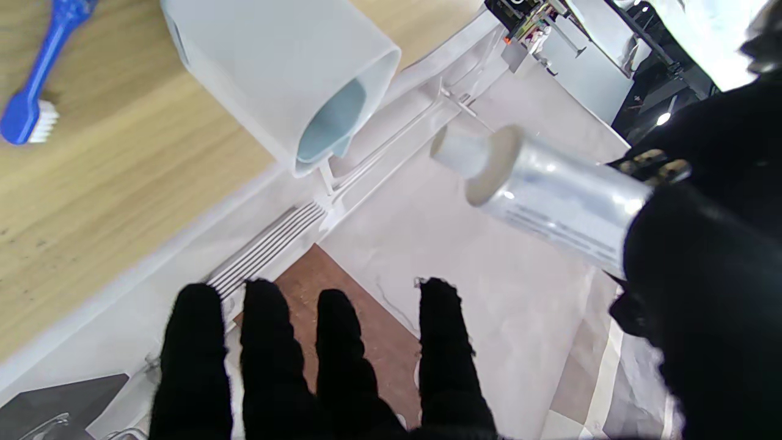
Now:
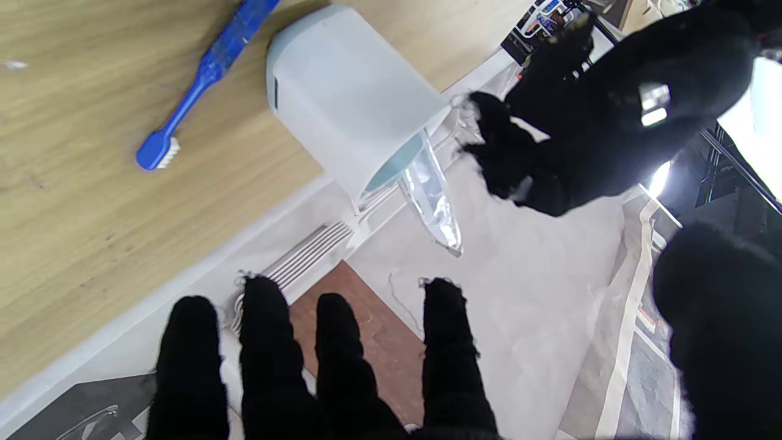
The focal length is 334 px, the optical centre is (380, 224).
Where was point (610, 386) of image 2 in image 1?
[603, 362]
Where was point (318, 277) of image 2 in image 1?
[289, 263]
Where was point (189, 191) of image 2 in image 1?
[105, 172]
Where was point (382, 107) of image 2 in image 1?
[309, 50]
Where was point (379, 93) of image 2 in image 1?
[304, 33]
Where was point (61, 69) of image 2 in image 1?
out of view
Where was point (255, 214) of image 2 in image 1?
[212, 198]
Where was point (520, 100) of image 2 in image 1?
moved
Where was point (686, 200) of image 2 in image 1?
hidden
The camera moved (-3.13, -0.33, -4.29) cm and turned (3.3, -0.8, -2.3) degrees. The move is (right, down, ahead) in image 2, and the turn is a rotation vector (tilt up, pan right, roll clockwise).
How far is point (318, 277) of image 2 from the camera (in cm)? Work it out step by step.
Same point in image 1: (289, 263)
Lens distortion: small
Without the rotation = (289, 263) rotated by (-3.3, 0.8, 2.3) degrees = (291, 279)
Disparity in x = 291 - 318 = -27 px
Pixels from centre = 291 - 380 = -89 px
Depth = (focal length * move right - pixels from centre * move ahead) / disparity = (334 * (-3.13) - (-89) * (-4.29)) / (-27) = (-1045.42 - 381.81) / (-27) = -1427.23 / (-27) = 52.9 cm
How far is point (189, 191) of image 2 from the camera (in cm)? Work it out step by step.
Same point in image 1: (105, 172)
Lens distortion: small
Without the rotation = (105, 172) rotated by (-3.3, 0.8, 2.3) degrees = (117, 181)
Disparity in x = 117 - 189 = -72 px
Pixels from centre = 117 - 380 = -263 px
Depth = (focal length * move right - pixels from centre * move ahead) / disparity = (334 * (-3.13) - (-263) * (-4.29)) / (-72) = (-1045.42 - 1128.27) / (-72) = -2173.69 / (-72) = 30.2 cm
